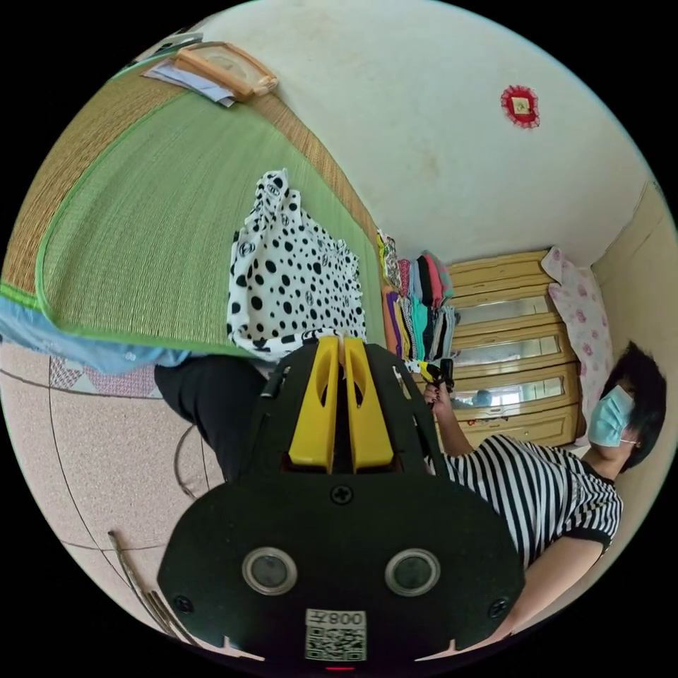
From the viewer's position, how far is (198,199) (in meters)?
0.286

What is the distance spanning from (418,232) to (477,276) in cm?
89.1

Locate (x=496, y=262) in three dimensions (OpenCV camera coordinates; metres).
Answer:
(1.669, -0.909, 1.674)

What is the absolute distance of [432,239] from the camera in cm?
156.6

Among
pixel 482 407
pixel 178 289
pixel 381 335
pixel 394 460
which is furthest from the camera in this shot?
pixel 482 407

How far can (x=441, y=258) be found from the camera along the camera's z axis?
184.8 cm

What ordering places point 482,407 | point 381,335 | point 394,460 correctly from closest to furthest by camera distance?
point 394,460 → point 381,335 → point 482,407

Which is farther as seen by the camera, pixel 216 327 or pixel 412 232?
pixel 412 232

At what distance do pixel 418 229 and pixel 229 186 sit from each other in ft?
5.076

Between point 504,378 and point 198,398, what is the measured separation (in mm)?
2260

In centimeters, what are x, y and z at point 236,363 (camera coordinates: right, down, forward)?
(-19.9, 3.3, 33.9)

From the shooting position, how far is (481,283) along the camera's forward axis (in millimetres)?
1763

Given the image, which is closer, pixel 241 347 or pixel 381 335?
pixel 241 347

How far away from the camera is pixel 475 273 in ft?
5.900

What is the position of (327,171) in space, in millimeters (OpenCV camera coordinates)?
(-85, -893, 784)

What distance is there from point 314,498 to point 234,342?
0.369 m

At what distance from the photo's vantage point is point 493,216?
1157mm

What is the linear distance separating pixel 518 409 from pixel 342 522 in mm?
2292

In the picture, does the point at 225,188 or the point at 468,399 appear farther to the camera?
the point at 468,399

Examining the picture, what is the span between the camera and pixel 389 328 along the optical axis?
119.8 centimetres

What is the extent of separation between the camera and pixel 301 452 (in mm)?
64

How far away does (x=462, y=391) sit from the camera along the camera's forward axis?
1779 millimetres
